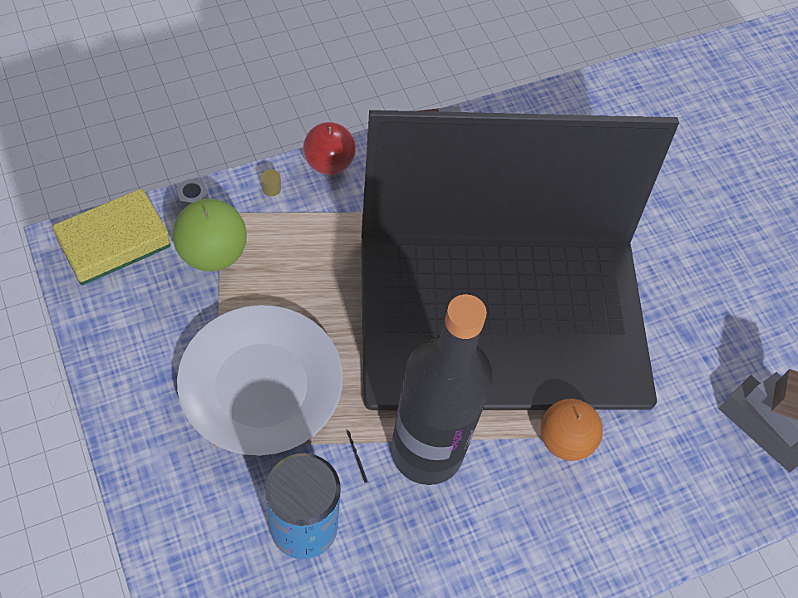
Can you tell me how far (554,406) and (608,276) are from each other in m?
0.20

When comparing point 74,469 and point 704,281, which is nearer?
point 704,281

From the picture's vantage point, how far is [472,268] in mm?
1126

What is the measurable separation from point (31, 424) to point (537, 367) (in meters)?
0.99

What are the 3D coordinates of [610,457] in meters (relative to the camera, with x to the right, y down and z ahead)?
(0.220, 0.165, 1.045)

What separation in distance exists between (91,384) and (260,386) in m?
0.17

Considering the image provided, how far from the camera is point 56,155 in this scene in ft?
6.40

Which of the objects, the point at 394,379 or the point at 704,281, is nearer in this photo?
the point at 394,379

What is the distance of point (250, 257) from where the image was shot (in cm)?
112.6

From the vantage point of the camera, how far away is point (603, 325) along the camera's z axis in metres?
1.10

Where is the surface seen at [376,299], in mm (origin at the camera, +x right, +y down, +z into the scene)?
(-24, 0, 1098)

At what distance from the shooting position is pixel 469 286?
1115mm

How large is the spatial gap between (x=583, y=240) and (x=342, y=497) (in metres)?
0.41

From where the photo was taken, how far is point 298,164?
3.924 feet

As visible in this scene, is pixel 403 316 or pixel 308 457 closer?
pixel 308 457

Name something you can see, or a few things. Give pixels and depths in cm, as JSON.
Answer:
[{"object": "laptop", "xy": [511, 248], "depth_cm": 114.2}, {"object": "sponge", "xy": [111, 236], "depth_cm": 109.4}]

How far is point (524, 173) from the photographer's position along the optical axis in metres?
1.06

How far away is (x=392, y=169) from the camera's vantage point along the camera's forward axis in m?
1.04
